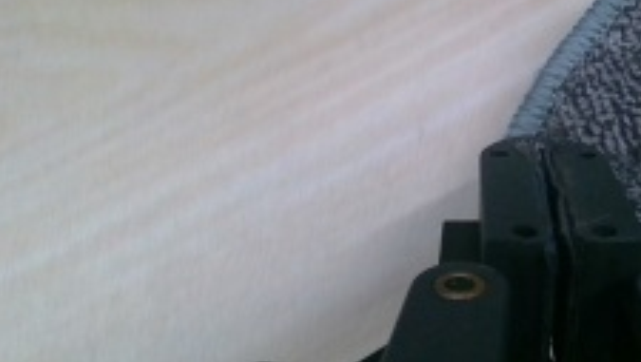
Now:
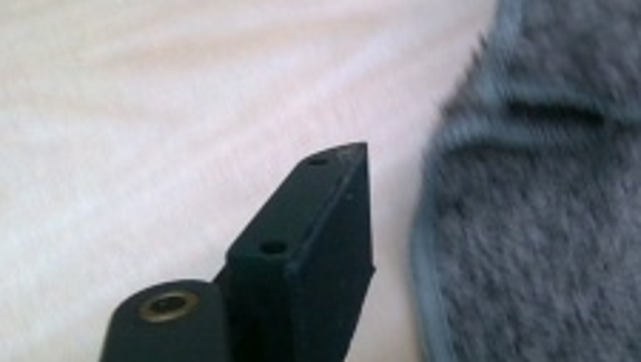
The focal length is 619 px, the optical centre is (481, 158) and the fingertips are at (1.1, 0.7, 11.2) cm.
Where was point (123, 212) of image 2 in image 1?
[131, 136]
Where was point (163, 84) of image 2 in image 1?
[175, 13]
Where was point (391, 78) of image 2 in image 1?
[416, 7]
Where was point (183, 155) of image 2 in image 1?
[196, 80]
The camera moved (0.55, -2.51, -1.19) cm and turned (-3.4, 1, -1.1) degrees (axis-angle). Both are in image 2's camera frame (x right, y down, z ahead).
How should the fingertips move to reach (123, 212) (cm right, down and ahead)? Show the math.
Match in image 1: (131, 136)
Lens distortion: small
With the camera's turn undone = (131, 136) rotated by (3.4, -1, 1.1) degrees = (116, 92)
Parallax in y = 92 - 212 = -120 px
Pixels from centre = 92 - 158 = -66 px
Depth = (focal length · move down - pixels from centre · move ahead) / parallax = (619 · (-2.51) - (-66) · (-1.19)) / (-120) = (-1553.69 - 78.54) / (-120) = -1632.23 / (-120) = 13.6 cm
Right of the camera = (x - centre x) · depth / focal length = (123 - 481) · 13.6 / 619 = -7.9 cm
Down from the camera = (y - centre y) · depth / focal length = (212 - 158) · 13.6 / 619 = 1.2 cm
From the fingertips = (right, down, depth) - fingertips = (-7.9, 1.2, 13.6) - (1.1, 0.7, 11.2) = (-9.0, 0.5, 2.4) cm
Between the fingers? no
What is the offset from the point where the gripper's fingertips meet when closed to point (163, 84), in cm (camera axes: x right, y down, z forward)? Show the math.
Match in image 1: (175, 13)
Lens distortion: small
With the camera's turn undone = (175, 13) rotated by (3.4, -1, 1.1) degrees = (160, -34)
Parallax in y = -34 - 84 = -118 px
Pixels from centre = -34 - 158 = -192 px
Depth = (focal length · move down - pixels from centre · move ahead) / parallax = (619 · (-2.51) - (-192) · (-1.19)) / (-118) = (-1553.69 - 228.48) / (-118) = -1782.17 / (-118) = 15.1 cm
Right of the camera = (x - centre x) · depth / focal length = (163 - 481) · 15.1 / 619 = -7.8 cm
Down from the camera = (y - centre y) · depth / focal length = (84 - 158) · 15.1 / 619 = -1.8 cm
From the fingertips = (right, down, depth) - fingertips = (-7.8, -1.8, 15.1) - (1.1, 0.7, 11.2) = (-8.9, -2.5, 3.9) cm
Between the fingers? no
